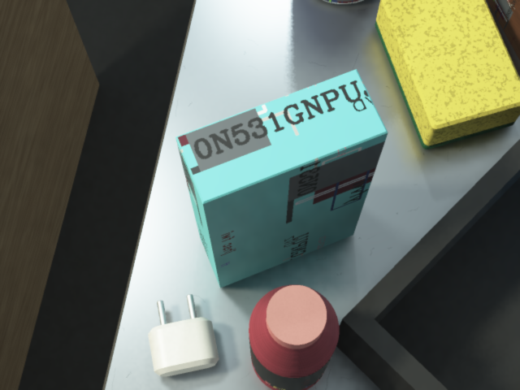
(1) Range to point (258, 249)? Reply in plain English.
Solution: Point (258, 249) sits 517 mm from the camera.
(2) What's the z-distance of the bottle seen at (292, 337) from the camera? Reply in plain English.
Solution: From where the picture was taken, the bottle seen at (292, 337) is about 429 mm away.
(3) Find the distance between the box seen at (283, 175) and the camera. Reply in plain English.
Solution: From the lens, the box seen at (283, 175) is about 413 mm away.
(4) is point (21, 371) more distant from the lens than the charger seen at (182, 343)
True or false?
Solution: True.
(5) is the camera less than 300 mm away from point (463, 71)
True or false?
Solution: False.
